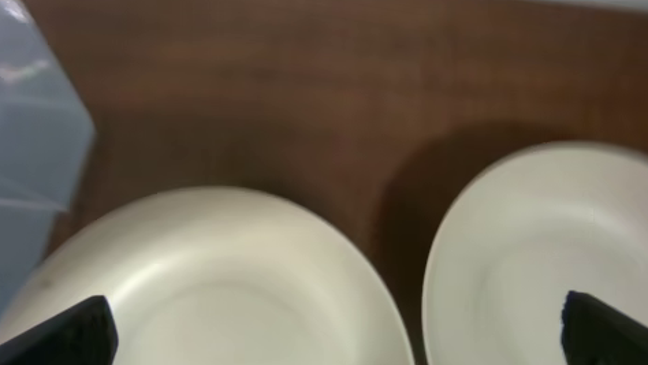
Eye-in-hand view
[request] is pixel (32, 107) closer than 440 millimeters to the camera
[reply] Yep
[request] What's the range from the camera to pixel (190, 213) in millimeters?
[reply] 248
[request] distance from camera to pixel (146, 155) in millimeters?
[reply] 295
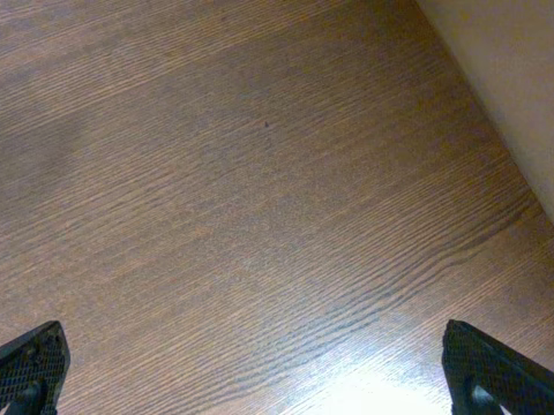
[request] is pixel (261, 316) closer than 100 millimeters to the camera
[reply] Nope
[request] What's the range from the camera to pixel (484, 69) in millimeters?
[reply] 373
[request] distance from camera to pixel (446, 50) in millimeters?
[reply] 392
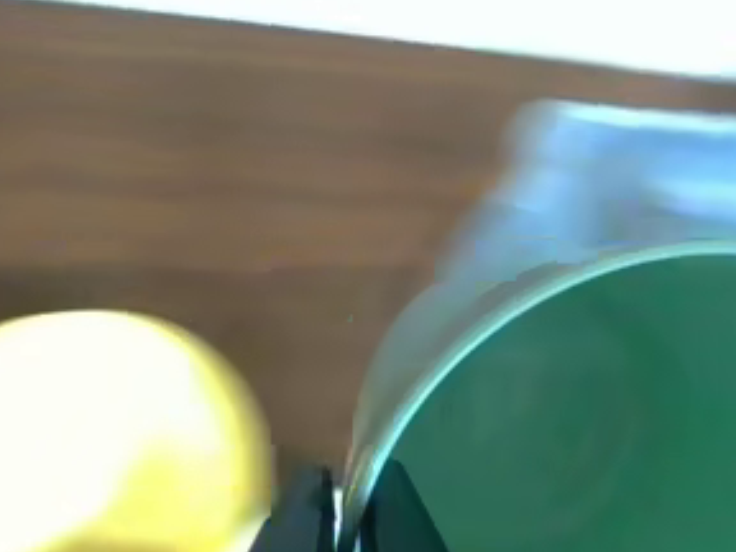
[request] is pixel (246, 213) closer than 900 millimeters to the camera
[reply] Yep
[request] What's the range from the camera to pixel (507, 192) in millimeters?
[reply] 475
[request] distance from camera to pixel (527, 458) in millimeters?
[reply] 153
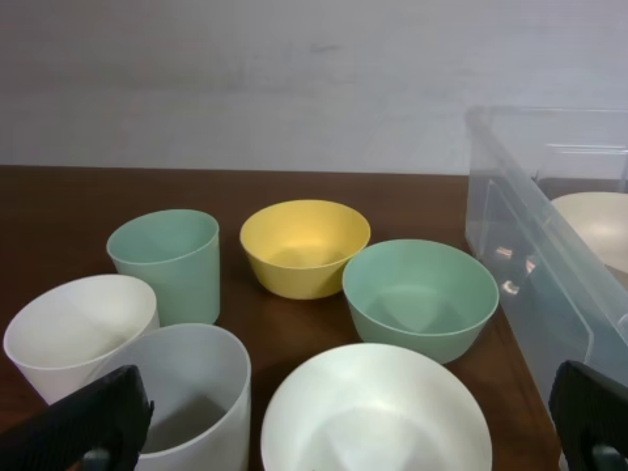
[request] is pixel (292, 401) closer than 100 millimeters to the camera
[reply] Nope
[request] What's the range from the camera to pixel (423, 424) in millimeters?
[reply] 257
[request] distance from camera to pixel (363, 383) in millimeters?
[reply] 269
